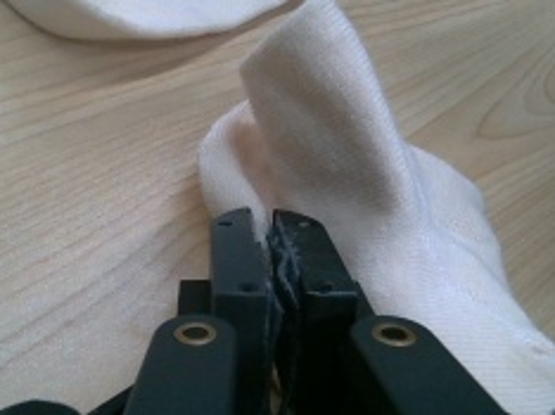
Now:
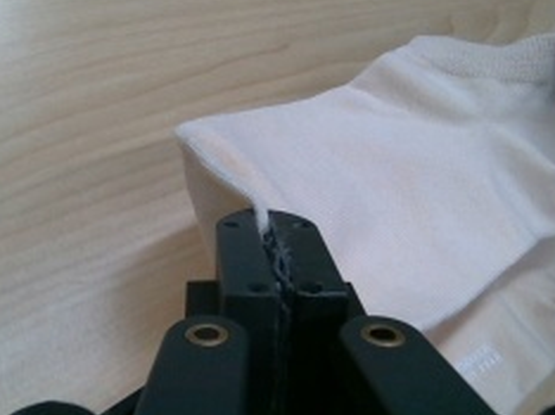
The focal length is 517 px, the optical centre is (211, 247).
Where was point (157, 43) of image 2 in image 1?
out of view
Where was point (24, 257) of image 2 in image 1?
out of view
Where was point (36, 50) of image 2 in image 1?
out of view
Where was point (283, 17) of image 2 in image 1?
out of view
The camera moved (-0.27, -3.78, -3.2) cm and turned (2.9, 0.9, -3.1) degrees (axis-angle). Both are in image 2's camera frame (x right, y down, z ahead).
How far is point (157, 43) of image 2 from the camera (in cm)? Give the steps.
Same point in image 1: out of view, so can't triangulate
Depth: about 21.5 cm
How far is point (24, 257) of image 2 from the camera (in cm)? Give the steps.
Same point in image 1: out of view, so can't triangulate
Depth: about 15.1 cm
